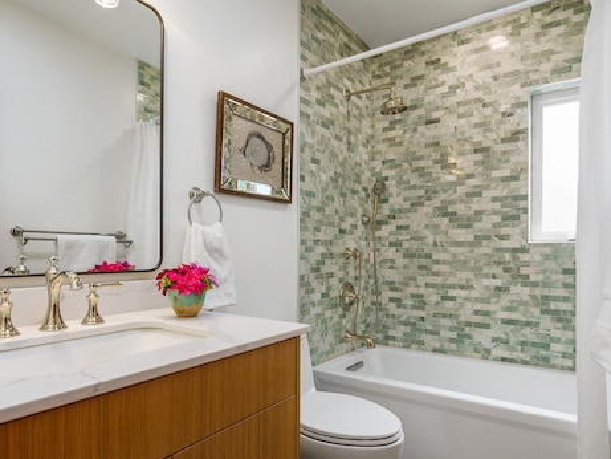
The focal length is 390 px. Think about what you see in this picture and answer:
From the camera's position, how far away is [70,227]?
1198 mm

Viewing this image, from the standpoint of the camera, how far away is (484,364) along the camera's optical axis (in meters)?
2.33

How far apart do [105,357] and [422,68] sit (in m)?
2.57

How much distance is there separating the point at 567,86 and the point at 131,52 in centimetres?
231

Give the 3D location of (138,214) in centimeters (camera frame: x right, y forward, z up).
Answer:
(-58, 137, 5)

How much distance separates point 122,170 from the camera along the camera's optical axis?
1.33 metres

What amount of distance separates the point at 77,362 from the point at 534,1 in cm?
207

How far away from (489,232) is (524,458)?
128cm

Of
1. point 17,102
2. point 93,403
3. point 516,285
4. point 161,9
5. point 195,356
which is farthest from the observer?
point 516,285

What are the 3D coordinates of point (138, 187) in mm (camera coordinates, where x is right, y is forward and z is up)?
(-578, 1376, 142)

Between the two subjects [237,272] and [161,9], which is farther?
[237,272]

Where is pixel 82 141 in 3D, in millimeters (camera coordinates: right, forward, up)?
(-688, 1242, 270)

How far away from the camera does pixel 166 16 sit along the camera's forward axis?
1506 mm

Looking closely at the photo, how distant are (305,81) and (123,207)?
1.34m

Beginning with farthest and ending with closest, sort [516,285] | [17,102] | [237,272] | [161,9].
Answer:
1. [516,285]
2. [237,272]
3. [161,9]
4. [17,102]

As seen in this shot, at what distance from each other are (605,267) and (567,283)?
826mm

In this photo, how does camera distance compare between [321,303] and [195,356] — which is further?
[321,303]

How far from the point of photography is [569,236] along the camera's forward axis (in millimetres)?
2206

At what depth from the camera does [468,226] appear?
2461mm

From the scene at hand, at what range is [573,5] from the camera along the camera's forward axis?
7.23 ft

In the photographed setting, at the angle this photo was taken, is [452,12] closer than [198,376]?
No

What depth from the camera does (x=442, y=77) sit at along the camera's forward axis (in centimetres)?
260

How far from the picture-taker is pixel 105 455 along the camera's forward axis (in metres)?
0.65
